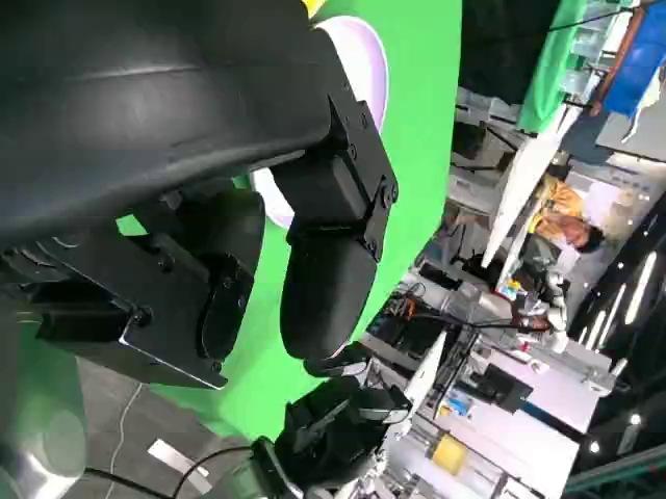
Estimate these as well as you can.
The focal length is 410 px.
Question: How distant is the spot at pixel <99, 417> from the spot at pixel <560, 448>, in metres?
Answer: About 2.704 m, straight-line.

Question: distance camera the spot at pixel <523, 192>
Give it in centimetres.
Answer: The spot at pixel <523, 192> sits about 154.2 cm away.

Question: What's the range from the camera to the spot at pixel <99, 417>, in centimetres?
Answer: Depth: 125.2 cm.

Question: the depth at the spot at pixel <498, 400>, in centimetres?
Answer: 266.4 cm or so.

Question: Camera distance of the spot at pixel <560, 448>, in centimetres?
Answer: That's 264.4 cm.

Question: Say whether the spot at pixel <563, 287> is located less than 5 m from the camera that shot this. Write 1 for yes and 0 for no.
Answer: 1

